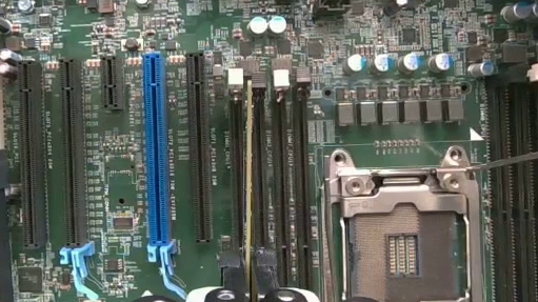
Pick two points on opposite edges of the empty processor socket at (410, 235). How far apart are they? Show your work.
Actual size: about 6.3 cm
Endpoints: (344, 237), (474, 235)
Size in the image = sqrt((474 - 344)^2 + (237 - 235)^2) = 130 px
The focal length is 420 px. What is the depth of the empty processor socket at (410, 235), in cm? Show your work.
Distance = focal length * actual size / size in the image = 420 * 6.3 / 130 = 20.4 cm
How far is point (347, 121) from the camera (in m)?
0.20
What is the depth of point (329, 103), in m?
0.20
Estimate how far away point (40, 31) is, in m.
0.21
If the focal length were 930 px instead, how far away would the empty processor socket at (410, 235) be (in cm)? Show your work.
Distance = focal length * actual size / size in the image = 930 * 6.3 / 130 = 45.1 cm
